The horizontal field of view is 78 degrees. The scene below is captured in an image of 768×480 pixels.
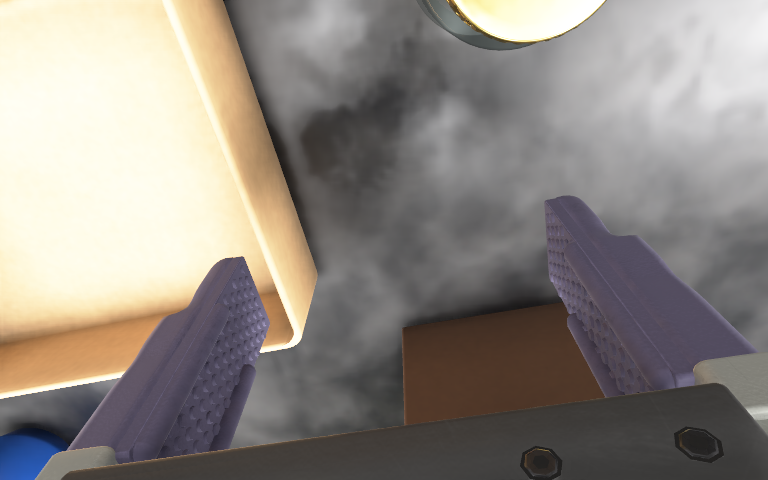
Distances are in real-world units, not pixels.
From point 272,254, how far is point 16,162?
156mm

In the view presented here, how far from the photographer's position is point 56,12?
0.21 m

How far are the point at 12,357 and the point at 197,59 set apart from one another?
0.758 ft

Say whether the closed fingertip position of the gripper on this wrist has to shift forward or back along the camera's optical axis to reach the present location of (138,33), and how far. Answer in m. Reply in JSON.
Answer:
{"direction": "forward", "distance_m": 0.064}

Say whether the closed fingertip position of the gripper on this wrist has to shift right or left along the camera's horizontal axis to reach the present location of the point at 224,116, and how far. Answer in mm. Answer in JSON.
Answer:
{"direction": "left", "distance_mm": 68}

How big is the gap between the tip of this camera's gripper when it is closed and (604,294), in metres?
0.07

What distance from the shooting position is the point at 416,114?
23.8 cm

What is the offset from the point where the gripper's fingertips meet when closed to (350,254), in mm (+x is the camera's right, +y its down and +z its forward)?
(-24, 0, 122)

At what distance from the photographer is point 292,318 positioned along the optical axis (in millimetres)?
223

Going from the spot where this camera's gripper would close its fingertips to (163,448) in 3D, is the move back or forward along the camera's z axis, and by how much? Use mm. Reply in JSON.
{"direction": "back", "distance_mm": 58}

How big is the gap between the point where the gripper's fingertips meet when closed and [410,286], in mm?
134

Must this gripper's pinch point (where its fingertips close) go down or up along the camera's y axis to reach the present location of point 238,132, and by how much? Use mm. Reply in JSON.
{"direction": "up", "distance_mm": 54}

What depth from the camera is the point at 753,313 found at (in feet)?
0.95

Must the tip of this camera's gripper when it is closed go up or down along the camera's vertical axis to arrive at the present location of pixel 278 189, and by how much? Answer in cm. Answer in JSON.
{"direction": "up", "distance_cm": 3.4}

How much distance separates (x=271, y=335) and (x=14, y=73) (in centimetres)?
17.7

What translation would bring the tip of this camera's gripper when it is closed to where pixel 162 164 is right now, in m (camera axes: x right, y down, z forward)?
(-0.120, -0.048, 0.094)

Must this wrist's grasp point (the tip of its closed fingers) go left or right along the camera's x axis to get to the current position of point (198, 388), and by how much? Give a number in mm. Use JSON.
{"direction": "left", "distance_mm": 48}

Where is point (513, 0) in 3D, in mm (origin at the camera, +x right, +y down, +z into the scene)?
(34, -63, 125)

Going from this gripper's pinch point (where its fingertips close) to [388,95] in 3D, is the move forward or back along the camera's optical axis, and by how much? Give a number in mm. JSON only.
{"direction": "forward", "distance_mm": 80}

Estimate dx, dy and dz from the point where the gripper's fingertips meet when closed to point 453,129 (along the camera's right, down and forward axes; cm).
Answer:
(3.1, -6.5, 8.8)
